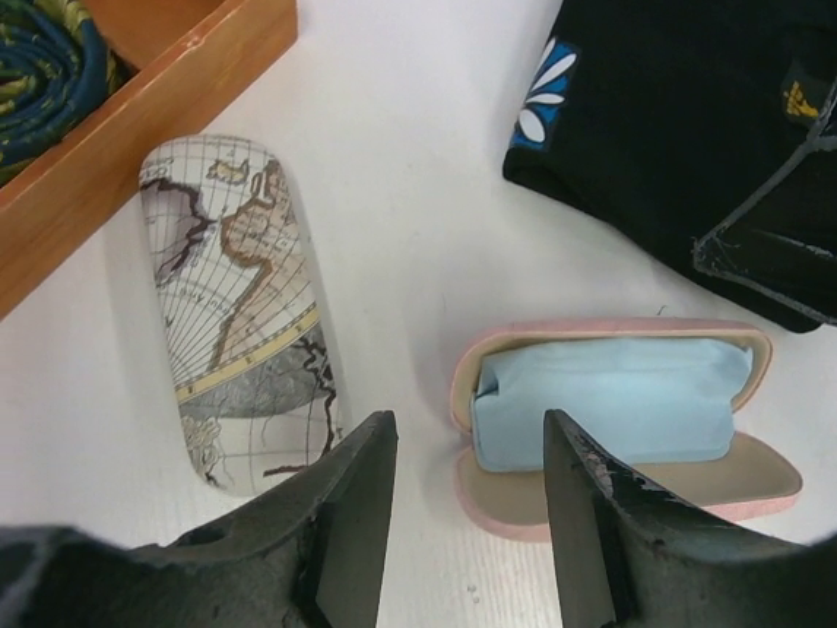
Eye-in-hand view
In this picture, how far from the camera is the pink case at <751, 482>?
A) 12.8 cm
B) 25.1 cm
B
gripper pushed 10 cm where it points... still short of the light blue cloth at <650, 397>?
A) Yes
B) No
B
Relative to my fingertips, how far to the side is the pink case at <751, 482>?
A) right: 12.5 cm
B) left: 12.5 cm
A
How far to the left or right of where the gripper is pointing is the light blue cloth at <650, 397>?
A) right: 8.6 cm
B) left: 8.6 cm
A
